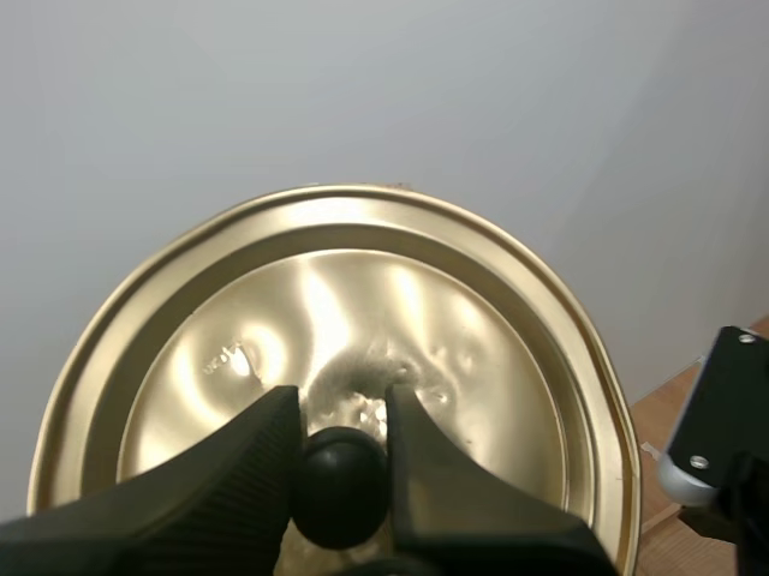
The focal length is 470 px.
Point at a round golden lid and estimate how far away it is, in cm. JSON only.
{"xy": [463, 348], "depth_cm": 14.9}
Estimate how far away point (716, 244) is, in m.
0.596
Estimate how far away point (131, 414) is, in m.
0.143
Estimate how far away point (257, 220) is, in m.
0.148
